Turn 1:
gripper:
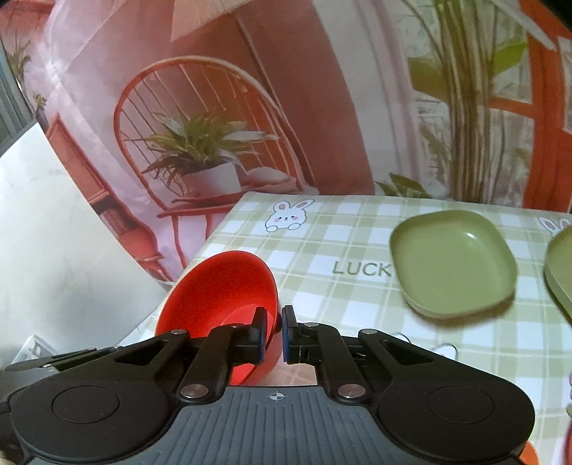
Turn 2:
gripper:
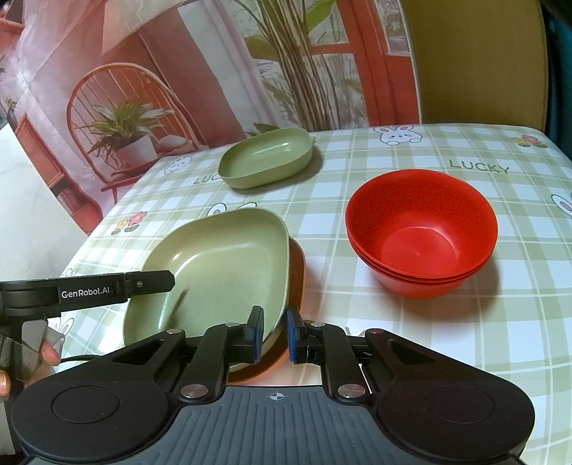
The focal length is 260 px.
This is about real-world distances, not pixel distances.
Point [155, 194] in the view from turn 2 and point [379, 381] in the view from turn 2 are 53.9 centimeters apart.
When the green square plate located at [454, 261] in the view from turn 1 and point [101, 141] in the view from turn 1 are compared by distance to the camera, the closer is the green square plate located at [454, 261] in the view from turn 1.
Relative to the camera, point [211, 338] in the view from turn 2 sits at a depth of 8.4 centimeters.
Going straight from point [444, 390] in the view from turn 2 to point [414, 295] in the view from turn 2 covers 13.8 centimeters.
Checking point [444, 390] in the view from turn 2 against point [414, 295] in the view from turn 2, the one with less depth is point [444, 390] in the view from turn 2.
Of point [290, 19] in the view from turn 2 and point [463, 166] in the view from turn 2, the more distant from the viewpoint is point [290, 19] in the view from turn 2.
